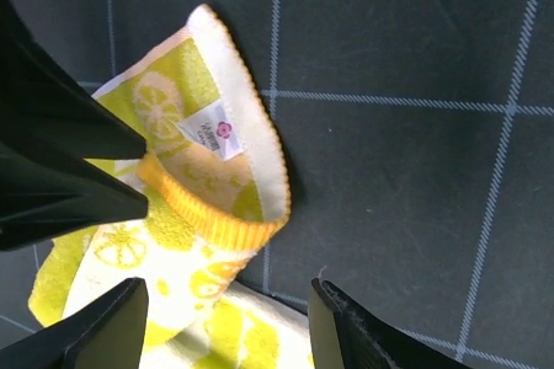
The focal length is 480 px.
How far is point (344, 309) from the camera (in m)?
0.115
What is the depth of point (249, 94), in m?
0.241
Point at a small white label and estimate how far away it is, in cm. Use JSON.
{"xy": [209, 128], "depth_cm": 26.0}
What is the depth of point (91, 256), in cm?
30.5
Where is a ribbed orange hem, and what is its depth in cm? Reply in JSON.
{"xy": [225, 231], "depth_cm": 23.4}
